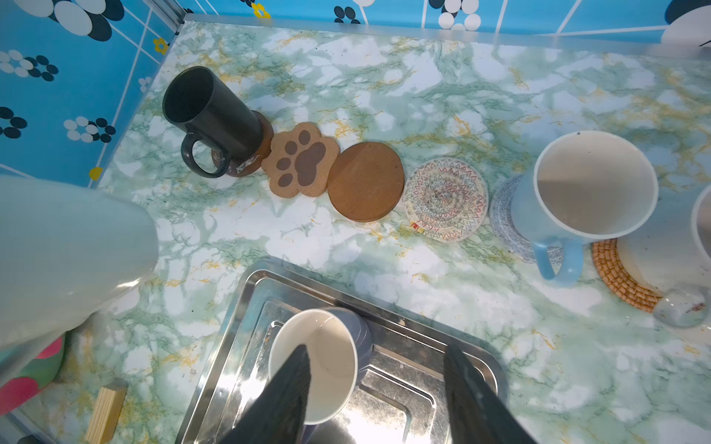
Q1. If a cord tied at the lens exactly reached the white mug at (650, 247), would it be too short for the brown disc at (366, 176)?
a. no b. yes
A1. b

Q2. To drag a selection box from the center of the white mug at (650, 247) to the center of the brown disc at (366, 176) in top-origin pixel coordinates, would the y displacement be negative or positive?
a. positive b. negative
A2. b

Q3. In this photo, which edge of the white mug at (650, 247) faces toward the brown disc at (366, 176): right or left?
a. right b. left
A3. b

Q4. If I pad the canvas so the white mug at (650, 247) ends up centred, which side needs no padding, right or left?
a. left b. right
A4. a

